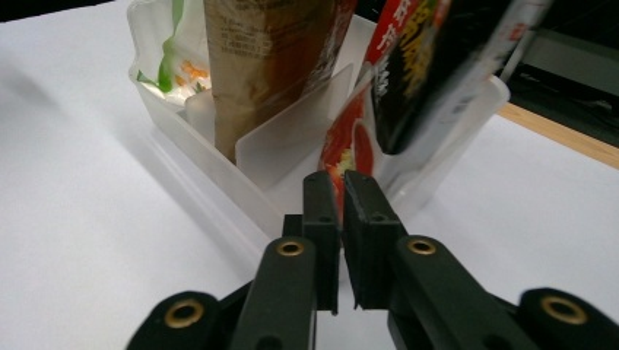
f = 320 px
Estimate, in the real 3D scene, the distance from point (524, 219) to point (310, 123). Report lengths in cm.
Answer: 17.4 centimeters.
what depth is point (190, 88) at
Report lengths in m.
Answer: 0.235 meters.
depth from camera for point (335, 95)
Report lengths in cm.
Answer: 24.2 centimeters.
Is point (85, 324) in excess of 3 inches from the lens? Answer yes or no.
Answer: Yes.
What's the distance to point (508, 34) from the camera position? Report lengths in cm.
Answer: 8.9 centimeters.
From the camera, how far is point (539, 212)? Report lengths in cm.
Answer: 23.9 centimeters.
